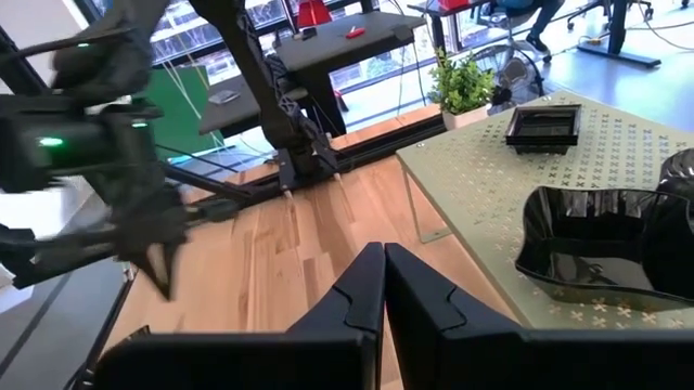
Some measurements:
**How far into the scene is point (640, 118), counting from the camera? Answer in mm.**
348 millimeters.

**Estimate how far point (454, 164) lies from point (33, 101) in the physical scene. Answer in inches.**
15.3 inches.

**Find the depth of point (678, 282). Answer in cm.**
19.1 centimeters.

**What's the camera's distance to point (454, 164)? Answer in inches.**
15.1 inches.

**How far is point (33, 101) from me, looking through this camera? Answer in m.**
0.286 meters.

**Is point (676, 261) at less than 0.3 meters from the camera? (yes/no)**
Yes.

